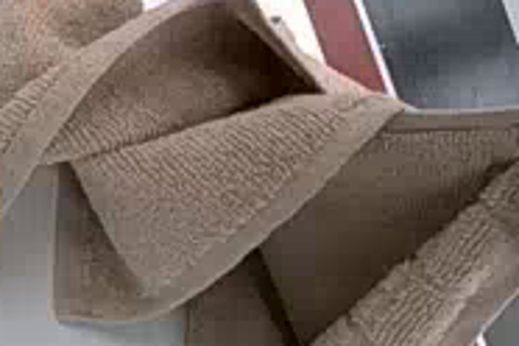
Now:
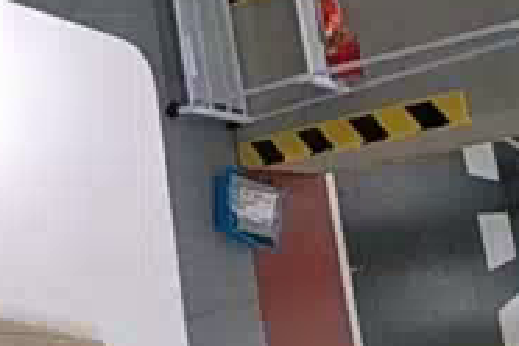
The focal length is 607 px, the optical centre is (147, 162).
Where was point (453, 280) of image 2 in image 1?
[483, 56]
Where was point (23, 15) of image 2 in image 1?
out of view
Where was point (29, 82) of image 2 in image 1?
out of view
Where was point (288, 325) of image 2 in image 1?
hidden
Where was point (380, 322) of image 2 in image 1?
[418, 96]
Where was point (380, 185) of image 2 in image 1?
out of view
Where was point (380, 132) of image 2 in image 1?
out of view
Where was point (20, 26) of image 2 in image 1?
out of view
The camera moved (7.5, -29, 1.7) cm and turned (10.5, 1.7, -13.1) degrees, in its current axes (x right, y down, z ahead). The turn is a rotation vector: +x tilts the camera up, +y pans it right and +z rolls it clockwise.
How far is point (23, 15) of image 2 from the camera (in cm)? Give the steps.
Same point in image 1: out of view, so can't triangulate
Estimated depth ≈ 42.7 cm
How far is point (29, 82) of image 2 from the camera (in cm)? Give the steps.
Same point in image 1: out of view, so can't triangulate
Estimated depth ≈ 41.9 cm
